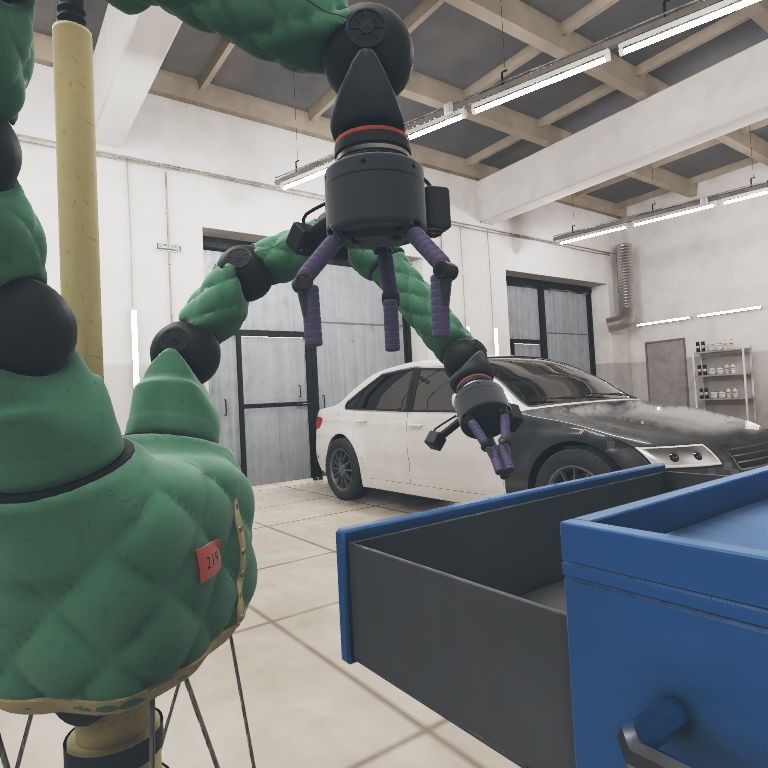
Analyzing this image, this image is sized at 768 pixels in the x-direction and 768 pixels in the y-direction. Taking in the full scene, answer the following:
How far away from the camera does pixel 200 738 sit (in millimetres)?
1815

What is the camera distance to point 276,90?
696.9 cm

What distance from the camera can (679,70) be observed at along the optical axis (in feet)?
22.944

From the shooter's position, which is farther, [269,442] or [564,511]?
[269,442]

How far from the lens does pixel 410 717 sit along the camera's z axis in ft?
6.143

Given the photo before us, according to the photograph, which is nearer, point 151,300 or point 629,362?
point 151,300

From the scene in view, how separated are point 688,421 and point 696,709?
4032mm

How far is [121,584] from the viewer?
60.1 cm

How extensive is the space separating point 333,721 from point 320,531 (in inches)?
111.80

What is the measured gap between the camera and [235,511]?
803 millimetres

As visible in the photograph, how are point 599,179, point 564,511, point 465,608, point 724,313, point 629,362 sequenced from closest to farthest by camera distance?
point 465,608, point 564,511, point 599,179, point 724,313, point 629,362

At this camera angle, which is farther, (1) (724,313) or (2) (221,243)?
(1) (724,313)

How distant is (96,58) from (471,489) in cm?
556.0

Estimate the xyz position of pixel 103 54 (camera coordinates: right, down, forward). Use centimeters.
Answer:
(-265.3, -311.6, 523.3)

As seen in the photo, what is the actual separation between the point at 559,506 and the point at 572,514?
0.099 feet

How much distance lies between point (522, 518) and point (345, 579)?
0.255 metres

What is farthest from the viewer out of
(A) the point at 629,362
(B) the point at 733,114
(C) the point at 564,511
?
(A) the point at 629,362

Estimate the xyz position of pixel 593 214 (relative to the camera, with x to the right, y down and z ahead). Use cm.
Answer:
(437.6, -354.1, 1155.8)

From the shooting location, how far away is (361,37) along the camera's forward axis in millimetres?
428

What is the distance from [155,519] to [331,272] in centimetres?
791.0

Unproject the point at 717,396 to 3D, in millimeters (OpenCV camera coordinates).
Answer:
(6314, 237, 10477)

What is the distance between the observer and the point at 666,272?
11444mm

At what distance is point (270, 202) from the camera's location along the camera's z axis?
7.294 meters
